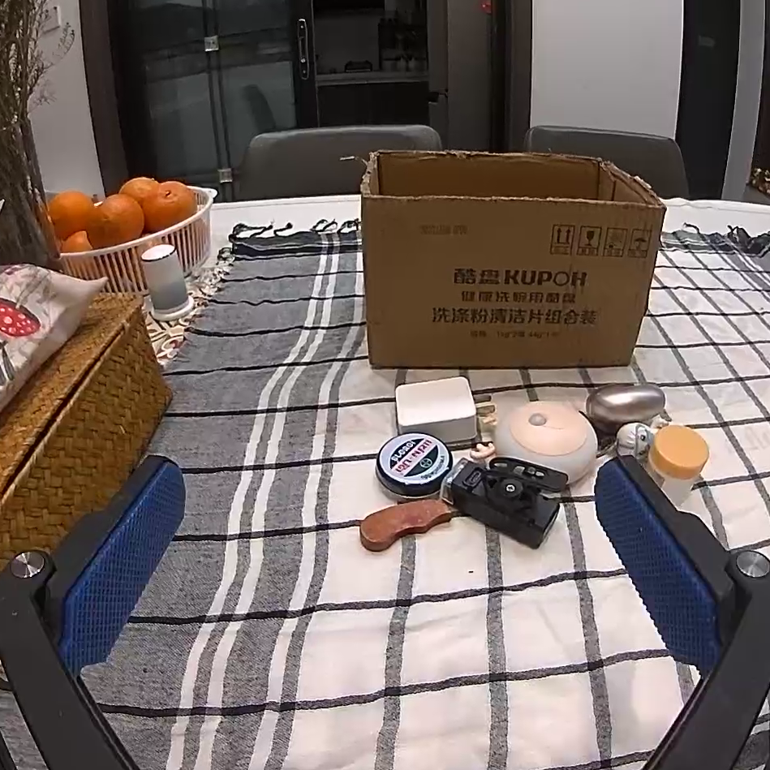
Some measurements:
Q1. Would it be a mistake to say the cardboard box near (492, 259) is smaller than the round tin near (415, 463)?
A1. yes

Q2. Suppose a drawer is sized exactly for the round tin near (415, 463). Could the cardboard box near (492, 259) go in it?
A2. no

